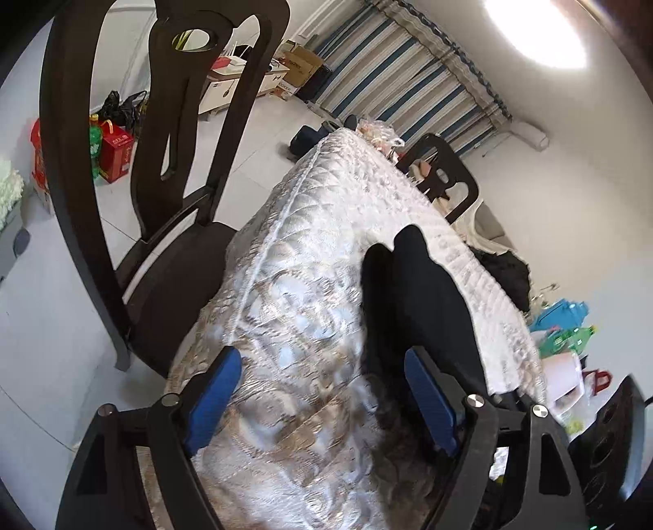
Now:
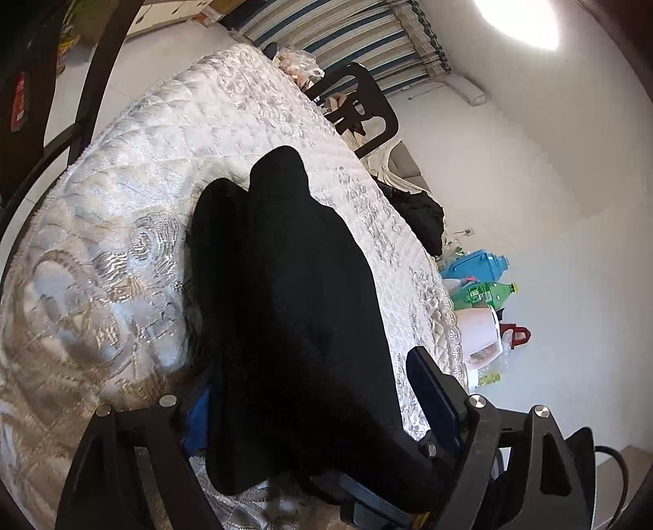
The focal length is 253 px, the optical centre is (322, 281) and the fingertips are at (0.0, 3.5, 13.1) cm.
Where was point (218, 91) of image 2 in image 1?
[350, 177]
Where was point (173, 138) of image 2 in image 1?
[339, 214]
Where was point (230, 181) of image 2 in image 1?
[383, 246]
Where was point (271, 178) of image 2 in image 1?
[405, 245]
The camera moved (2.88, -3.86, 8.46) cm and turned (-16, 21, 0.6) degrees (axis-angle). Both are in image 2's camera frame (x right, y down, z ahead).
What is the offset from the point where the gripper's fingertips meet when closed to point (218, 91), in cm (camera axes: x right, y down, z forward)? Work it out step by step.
Match in image 1: (350, 177)
Lens distortion: too large to triangulate
Depth ≈ 17.7 cm
Right of the camera ≈ -10.1 cm
Down from the camera ≈ -18.5 cm
Offset = (right, down, depth) - fingertips = (-10.1, -18.5, 17.7) - (0.0, 3.5, 13.1) = (-10.1, -22.0, 4.6) cm
Is that point where the fingertips would close? no
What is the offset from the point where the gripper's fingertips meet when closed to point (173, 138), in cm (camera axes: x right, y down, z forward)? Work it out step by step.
Match in image 1: (339, 214)
Lens distortion: too large to triangulate
Depth ≈ 12.4 cm
Right of the camera ≈ -9.7 cm
Down from the camera ≈ -9.4 cm
Offset = (right, down, depth) - fingertips = (-9.7, -9.4, 12.4) - (0.0, 3.5, 13.1) = (-9.7, -12.9, -0.7) cm
Is that point where the fingertips would close? no
